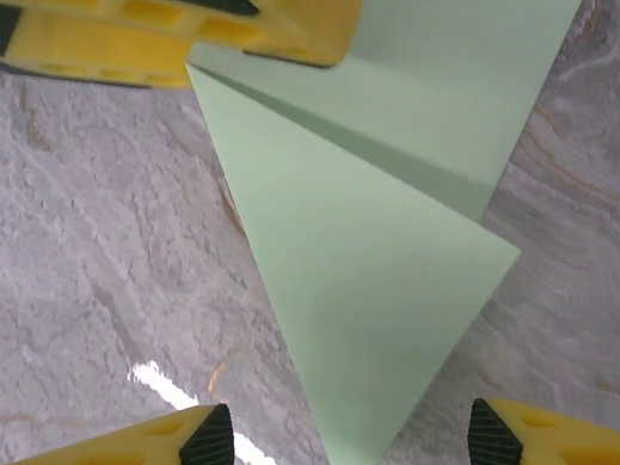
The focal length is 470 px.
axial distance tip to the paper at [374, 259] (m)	0.06
